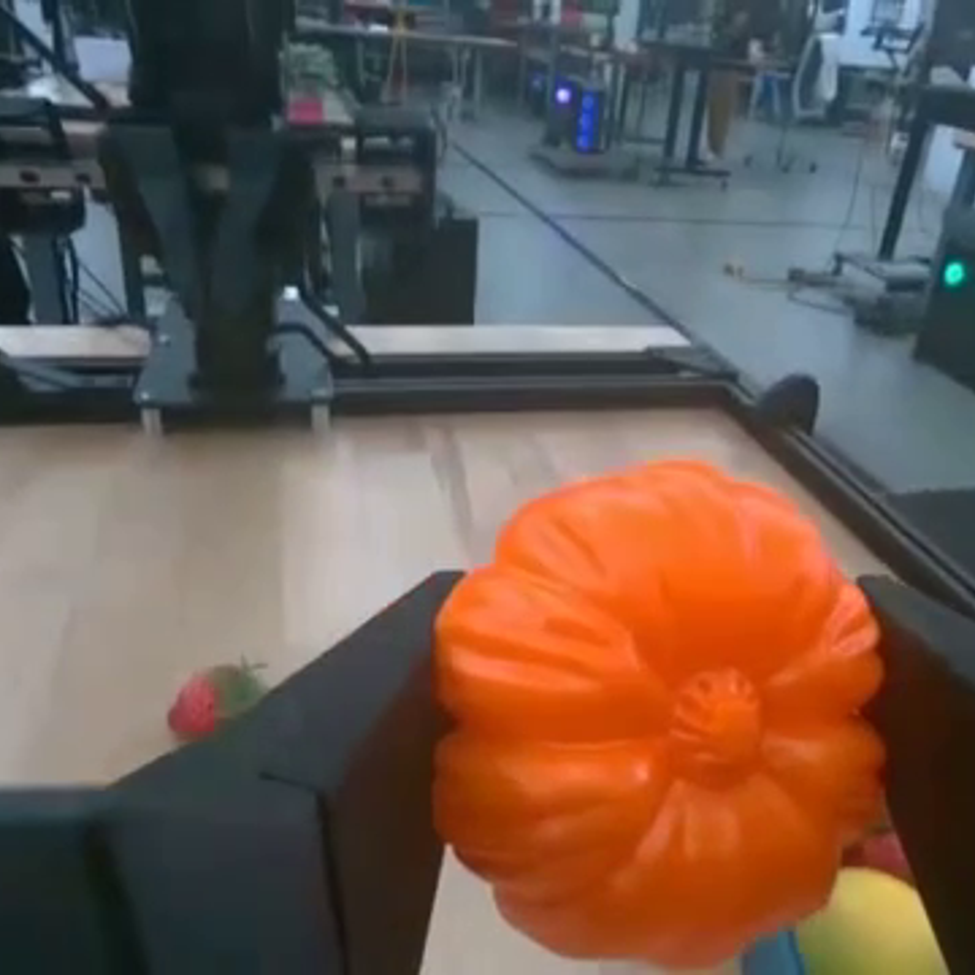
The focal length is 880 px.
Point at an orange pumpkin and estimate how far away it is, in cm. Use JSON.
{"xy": [659, 664], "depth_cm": 8.4}
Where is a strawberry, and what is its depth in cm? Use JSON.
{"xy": [220, 691], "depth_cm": 33.4}
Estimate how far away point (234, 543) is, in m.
0.47
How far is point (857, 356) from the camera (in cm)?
345.9
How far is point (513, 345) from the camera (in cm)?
74.9
